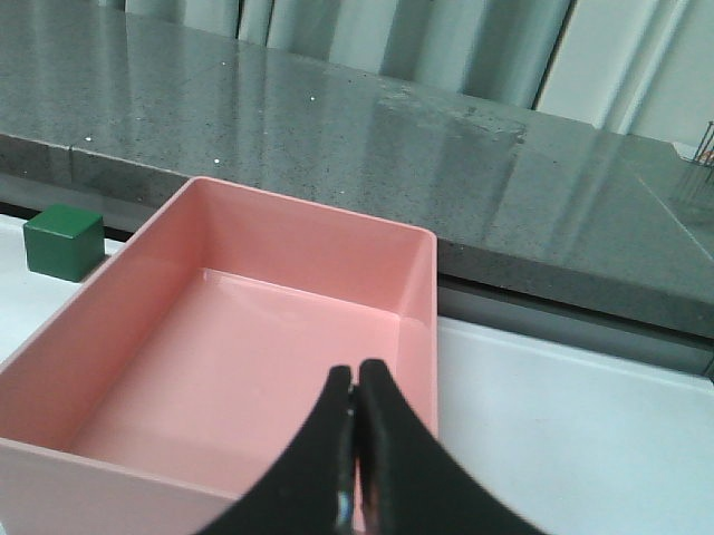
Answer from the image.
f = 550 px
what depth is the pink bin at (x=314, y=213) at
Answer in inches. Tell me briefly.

Roughly 20.6 inches from the viewpoint.

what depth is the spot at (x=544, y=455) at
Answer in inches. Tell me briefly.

Roughly 18.0 inches from the viewpoint.

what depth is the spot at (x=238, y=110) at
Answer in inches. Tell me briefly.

Roughly 29.2 inches from the viewpoint.

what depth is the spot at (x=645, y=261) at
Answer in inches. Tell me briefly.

Roughly 23.4 inches from the viewpoint.

